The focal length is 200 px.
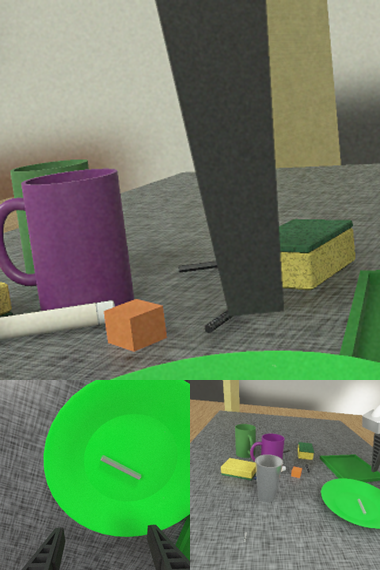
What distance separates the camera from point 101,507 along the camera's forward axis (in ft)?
0.873

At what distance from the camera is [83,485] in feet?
0.833

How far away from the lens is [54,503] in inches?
10.82

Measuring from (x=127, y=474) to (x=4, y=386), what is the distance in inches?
6.49

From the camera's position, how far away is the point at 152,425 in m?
0.224

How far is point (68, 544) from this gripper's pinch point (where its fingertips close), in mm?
164

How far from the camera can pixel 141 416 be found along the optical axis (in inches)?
8.67

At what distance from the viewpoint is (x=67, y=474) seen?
24.2cm

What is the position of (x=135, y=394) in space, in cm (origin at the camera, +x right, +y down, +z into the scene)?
(4.1, -8.1, 20.2)

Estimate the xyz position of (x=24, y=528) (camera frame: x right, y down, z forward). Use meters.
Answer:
(-0.100, 0.075, 0.293)

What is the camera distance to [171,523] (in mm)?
260

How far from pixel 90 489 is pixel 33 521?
0.097m

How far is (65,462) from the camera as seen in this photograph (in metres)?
0.234

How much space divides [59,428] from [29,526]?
0.511ft

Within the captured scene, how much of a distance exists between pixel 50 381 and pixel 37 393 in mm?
19

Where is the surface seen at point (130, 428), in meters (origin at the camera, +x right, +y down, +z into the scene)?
(0.039, -0.052, 0.226)

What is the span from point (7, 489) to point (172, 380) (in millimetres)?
226

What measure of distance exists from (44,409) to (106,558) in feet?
0.775

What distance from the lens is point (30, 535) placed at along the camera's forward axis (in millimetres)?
299
